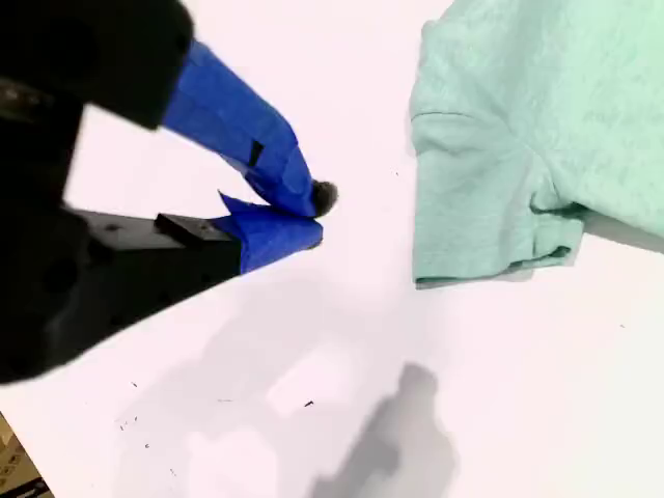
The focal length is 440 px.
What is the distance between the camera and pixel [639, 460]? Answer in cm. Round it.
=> 13cm
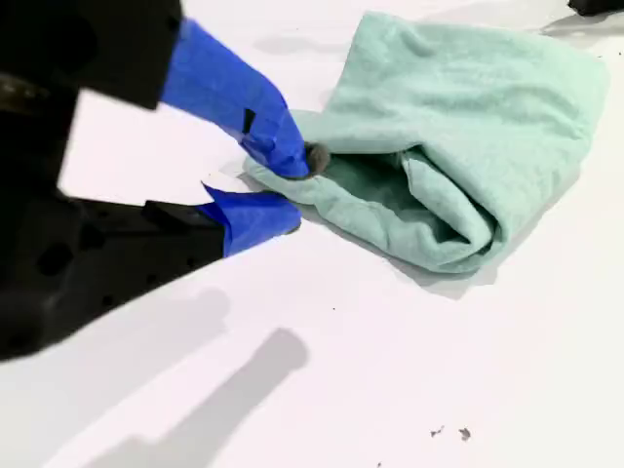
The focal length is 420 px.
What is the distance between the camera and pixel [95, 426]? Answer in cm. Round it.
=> 14cm
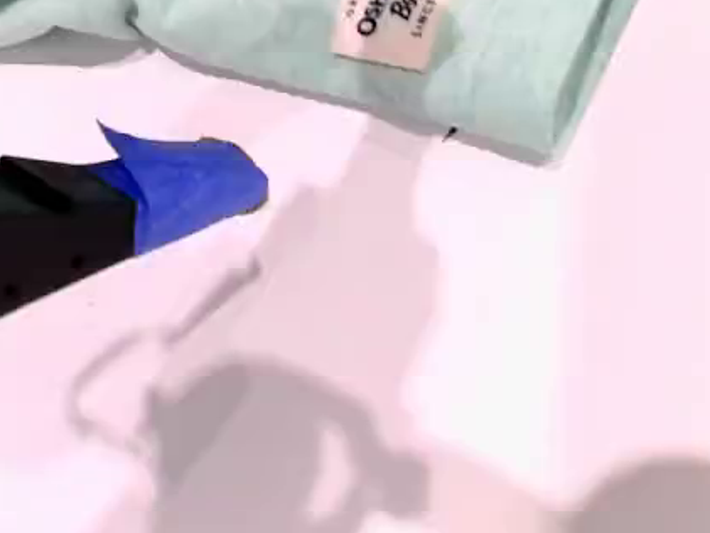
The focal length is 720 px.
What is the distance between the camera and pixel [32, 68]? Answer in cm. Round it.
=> 19cm
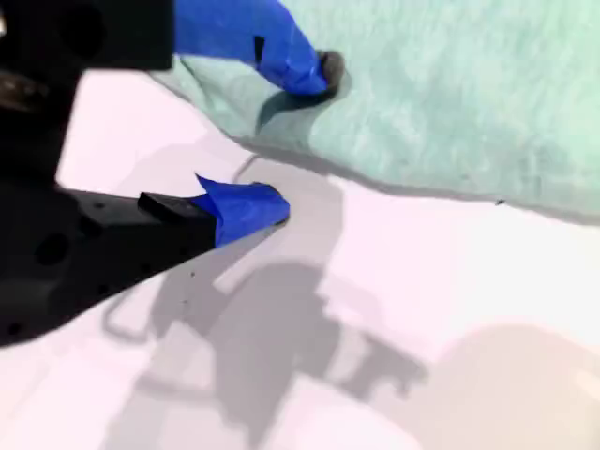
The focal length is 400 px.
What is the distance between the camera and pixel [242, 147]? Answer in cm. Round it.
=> 14cm
